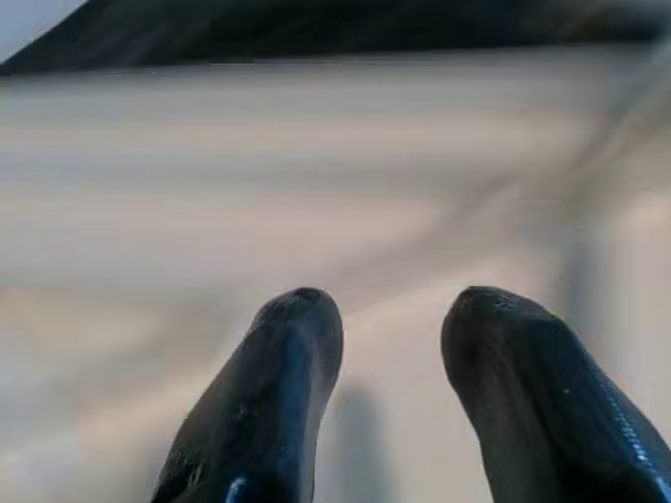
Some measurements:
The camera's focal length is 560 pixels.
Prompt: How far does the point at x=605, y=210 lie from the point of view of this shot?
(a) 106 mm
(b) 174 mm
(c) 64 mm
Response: (b)

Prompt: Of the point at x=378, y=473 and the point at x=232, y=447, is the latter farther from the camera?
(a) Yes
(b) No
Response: (b)

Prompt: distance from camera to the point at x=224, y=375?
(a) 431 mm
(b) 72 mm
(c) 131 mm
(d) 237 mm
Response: (b)

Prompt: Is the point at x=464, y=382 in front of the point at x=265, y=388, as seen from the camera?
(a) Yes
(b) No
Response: (b)

